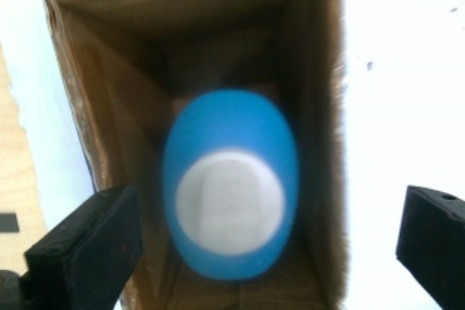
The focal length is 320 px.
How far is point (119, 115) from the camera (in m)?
0.154
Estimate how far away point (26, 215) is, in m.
0.327
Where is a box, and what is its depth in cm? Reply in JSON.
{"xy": [149, 52], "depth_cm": 22.6}
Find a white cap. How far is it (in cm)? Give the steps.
Location: (228, 195)
Edges: (230, 151), (230, 254)
Span in pixels = 254 - 151 = 103 px
Real span ≈ 4.0 cm
Depth = focal length × real span / span in pixels = 320 × 4.0 / 103 = 12.4 cm
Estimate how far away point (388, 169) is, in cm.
32.3
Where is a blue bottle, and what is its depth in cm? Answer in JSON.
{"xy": [231, 161], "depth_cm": 11.7}
